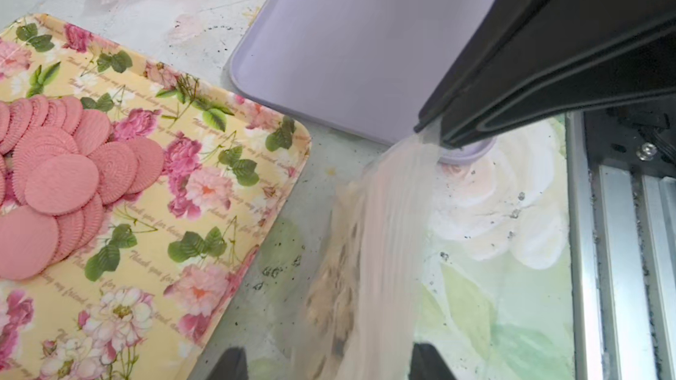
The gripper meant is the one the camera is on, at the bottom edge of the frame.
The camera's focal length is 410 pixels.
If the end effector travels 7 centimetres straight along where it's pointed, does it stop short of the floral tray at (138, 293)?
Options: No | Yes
Yes
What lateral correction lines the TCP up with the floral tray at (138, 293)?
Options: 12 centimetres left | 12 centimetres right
12 centimetres left
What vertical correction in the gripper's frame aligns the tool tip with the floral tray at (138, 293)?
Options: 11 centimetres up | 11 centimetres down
11 centimetres down
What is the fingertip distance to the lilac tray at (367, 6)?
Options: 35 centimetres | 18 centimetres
35 centimetres
